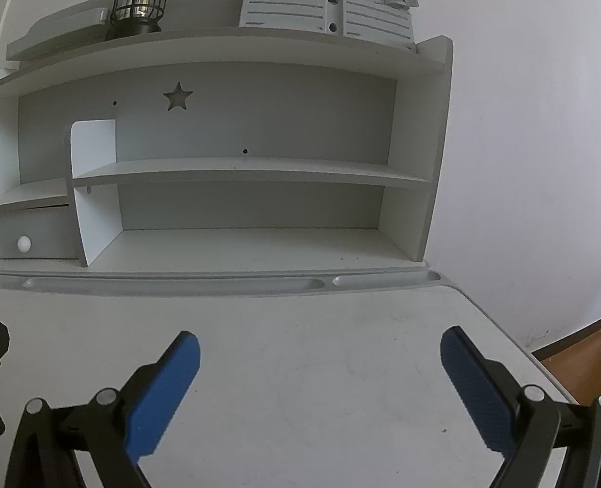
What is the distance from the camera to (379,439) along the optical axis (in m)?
0.162

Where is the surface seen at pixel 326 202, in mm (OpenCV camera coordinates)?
(45, -74, 520)

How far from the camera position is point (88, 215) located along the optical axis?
343 mm

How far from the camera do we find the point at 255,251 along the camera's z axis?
42.7cm

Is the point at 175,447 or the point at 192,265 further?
the point at 192,265

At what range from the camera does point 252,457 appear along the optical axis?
0.484 feet

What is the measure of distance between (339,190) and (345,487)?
0.457 metres

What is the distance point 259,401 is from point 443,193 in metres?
0.557

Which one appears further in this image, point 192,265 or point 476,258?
point 476,258

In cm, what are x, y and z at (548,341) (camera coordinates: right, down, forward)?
(113.6, 44.4, 95.6)

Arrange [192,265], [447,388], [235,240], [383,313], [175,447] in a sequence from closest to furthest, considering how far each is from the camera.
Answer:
[175,447], [447,388], [383,313], [192,265], [235,240]

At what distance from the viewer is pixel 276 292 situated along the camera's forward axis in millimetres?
332

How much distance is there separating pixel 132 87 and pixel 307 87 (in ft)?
0.969

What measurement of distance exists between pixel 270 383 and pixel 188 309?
128 mm

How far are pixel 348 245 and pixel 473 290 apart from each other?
477 mm

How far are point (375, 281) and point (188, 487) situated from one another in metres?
0.309

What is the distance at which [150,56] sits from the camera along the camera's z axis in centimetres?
32.7

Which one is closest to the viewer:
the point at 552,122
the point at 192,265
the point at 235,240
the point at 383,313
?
the point at 383,313

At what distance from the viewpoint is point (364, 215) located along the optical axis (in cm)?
54.2

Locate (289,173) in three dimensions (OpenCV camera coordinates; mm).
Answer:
(-14, -85, 351)

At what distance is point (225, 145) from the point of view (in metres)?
0.454

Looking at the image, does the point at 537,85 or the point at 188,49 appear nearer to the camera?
the point at 188,49

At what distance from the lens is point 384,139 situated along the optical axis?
492mm
